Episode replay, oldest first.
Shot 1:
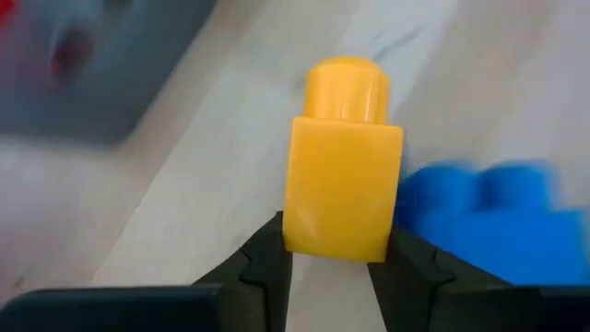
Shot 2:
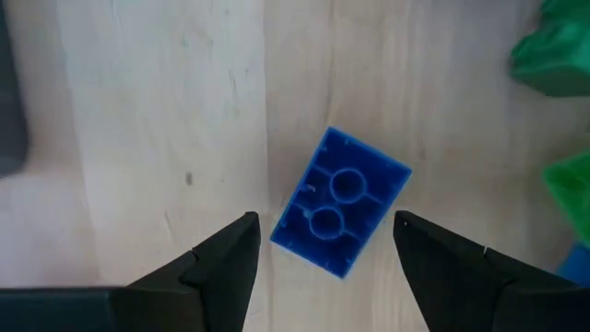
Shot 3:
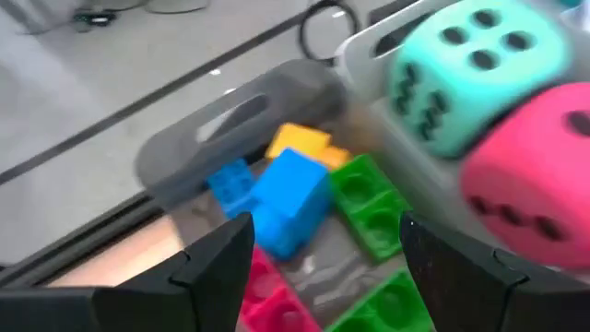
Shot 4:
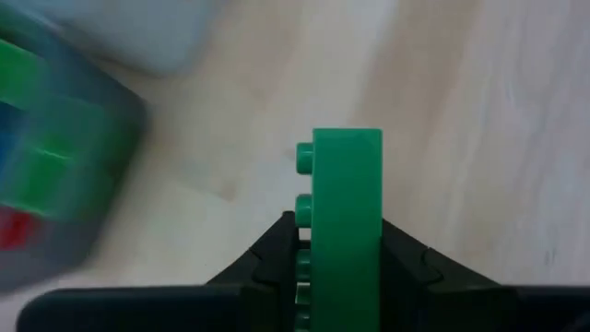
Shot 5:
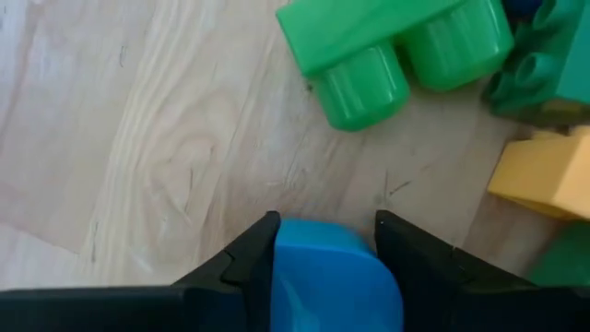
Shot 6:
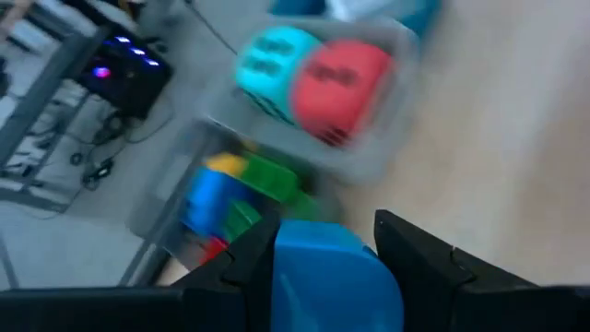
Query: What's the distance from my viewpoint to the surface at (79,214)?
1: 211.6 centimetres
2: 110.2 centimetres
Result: 1
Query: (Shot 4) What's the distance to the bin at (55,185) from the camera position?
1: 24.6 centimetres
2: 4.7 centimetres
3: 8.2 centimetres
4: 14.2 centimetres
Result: 4
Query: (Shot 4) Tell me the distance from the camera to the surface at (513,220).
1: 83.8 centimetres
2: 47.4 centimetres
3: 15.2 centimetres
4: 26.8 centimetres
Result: 3
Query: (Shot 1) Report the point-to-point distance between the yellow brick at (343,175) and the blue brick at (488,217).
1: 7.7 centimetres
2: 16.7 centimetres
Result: 1
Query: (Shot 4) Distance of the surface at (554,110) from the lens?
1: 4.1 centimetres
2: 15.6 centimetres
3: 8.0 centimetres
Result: 2
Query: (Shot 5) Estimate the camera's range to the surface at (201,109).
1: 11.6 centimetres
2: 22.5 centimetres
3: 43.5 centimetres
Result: 1
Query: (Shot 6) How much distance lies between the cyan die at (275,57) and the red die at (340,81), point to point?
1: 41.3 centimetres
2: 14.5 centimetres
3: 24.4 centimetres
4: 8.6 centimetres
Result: 4
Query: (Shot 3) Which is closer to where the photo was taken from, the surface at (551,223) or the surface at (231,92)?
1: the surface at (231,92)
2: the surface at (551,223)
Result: 2
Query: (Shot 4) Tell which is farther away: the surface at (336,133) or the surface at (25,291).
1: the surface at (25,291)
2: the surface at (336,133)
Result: 1
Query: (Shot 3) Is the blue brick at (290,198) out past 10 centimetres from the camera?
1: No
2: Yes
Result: 2
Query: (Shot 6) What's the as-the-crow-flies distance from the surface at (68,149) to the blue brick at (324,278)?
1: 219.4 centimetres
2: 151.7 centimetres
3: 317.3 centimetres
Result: 3
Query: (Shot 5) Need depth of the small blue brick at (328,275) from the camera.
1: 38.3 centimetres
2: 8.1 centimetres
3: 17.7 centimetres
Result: 2
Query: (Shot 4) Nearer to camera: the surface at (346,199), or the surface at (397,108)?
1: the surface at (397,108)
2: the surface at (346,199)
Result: 2
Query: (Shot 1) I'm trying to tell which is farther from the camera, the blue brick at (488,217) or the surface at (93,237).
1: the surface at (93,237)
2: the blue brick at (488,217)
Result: 1
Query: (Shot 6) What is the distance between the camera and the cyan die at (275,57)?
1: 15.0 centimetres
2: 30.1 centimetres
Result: 2
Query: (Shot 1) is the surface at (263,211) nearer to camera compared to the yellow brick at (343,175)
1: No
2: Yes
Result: 1
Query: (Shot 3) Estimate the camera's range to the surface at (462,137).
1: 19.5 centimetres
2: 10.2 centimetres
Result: 1
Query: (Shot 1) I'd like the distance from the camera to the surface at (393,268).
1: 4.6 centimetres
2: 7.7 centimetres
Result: 2
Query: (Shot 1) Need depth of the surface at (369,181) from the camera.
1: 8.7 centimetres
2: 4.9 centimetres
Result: 1
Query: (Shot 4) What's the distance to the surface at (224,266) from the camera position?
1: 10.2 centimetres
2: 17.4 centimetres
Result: 2
